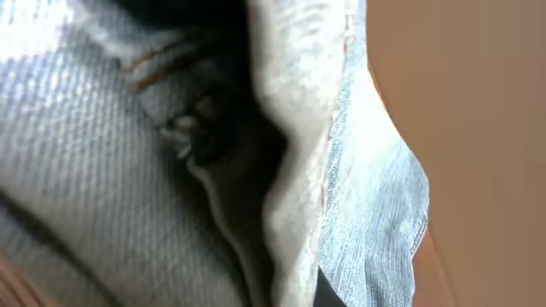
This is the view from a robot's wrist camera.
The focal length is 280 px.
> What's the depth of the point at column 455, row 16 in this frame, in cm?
26.2
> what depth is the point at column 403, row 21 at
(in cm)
29.0
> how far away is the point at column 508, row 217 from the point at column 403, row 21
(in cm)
24.8
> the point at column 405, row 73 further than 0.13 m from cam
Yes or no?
yes
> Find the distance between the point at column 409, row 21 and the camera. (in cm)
28.7
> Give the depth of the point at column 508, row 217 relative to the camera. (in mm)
309
